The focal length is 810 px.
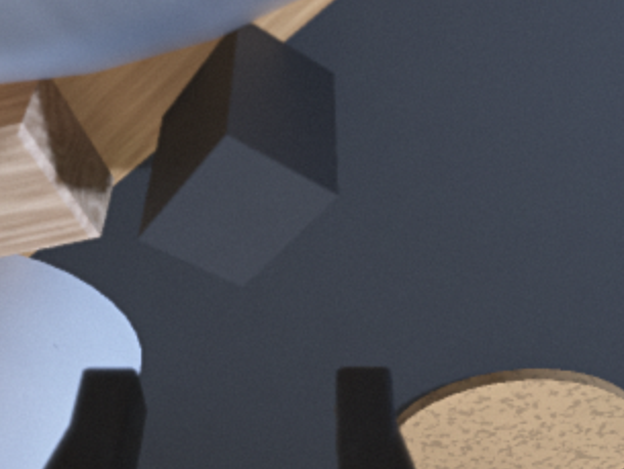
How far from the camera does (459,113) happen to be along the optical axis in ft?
0.576

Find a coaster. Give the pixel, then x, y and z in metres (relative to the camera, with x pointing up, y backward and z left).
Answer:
[520,437], at (-0.067, -0.267, -0.069)

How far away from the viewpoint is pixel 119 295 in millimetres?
220

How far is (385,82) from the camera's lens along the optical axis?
17.0 centimetres

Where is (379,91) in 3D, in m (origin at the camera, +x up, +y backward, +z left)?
(0.030, -0.171, -0.014)

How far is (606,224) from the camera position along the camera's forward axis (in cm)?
20.0

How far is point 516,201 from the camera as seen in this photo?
0.195 metres

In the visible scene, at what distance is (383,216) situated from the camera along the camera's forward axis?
198mm

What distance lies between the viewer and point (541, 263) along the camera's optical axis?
0.692 feet

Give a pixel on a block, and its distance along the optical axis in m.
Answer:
(242,156), 0.136 m

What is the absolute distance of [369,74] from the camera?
0.168m
